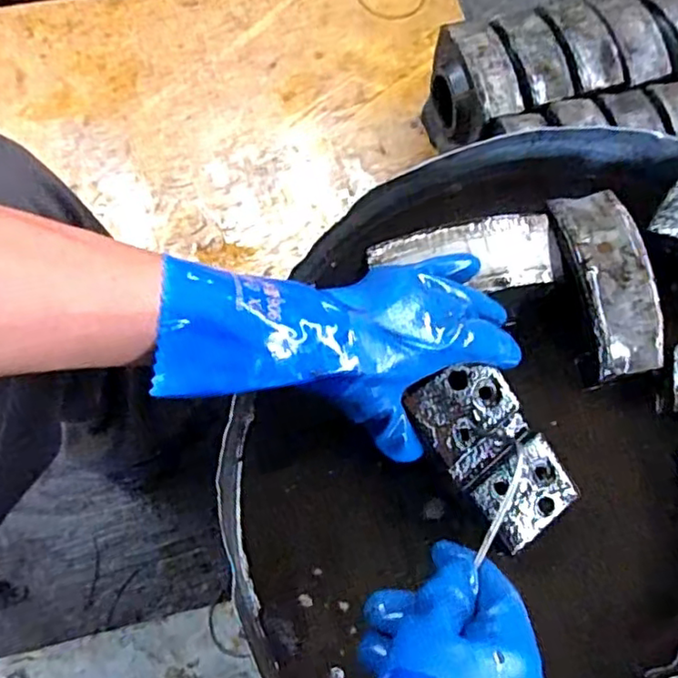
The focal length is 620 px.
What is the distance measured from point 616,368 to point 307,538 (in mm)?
284

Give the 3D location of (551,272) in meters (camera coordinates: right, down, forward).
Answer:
(0.175, -0.053, 0.508)

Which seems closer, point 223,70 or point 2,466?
point 2,466

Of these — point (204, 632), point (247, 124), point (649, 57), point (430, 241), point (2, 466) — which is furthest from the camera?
point (247, 124)

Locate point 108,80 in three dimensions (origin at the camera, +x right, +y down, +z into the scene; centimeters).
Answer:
(-35.6, -39.8, 105.5)

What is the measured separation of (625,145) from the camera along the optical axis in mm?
541

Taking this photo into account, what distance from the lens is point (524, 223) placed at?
0.51m

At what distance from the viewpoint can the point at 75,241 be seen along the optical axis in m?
0.35

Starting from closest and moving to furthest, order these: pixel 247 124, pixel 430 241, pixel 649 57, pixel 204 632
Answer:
pixel 430 241, pixel 204 632, pixel 649 57, pixel 247 124

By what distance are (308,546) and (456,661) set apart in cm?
21.6

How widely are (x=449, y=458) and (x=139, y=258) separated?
0.24 m

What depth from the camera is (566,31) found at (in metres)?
0.86

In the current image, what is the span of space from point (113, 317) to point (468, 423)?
244 mm

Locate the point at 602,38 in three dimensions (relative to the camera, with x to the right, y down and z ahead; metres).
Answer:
(0.354, -0.395, 0.856)

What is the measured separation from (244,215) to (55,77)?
360 millimetres

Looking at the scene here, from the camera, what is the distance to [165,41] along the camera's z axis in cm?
107.8

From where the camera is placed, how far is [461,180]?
0.57 m

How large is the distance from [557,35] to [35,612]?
99.4 centimetres

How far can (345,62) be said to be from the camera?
1.08 m

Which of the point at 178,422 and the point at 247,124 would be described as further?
the point at 247,124

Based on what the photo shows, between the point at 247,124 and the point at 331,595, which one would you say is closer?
the point at 331,595

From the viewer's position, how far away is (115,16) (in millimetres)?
1080

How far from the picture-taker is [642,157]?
54.7 cm
